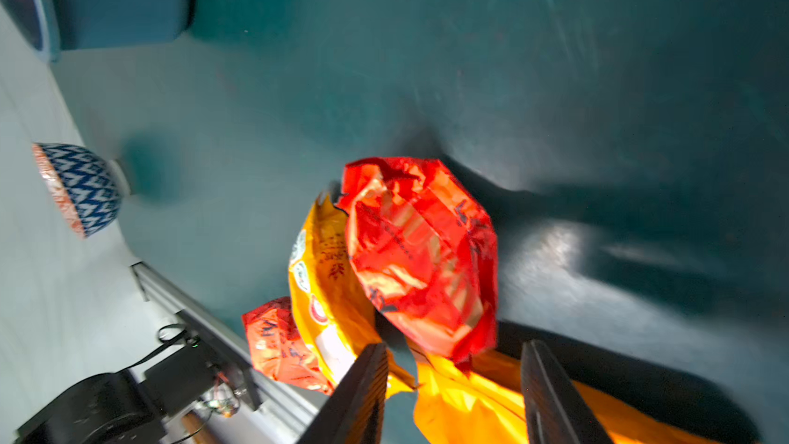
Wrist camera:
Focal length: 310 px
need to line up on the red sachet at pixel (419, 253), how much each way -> 11 mm left / 25 mm up
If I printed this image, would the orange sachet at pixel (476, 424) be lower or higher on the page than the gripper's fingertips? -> lower
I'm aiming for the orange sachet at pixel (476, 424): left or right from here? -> right
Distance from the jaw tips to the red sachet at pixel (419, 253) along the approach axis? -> around 22 mm
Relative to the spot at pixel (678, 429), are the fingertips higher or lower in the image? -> higher
